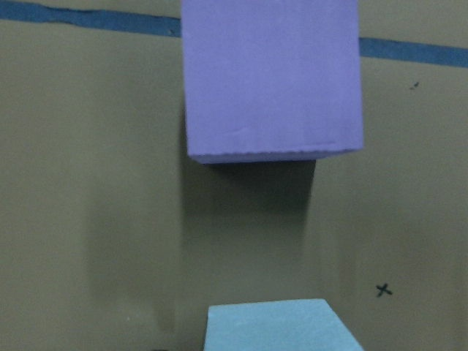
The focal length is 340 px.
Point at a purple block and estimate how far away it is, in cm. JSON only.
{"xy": [272, 73], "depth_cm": 11.6}
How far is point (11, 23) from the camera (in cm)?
17.2
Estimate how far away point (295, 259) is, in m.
0.176
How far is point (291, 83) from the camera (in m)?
0.116
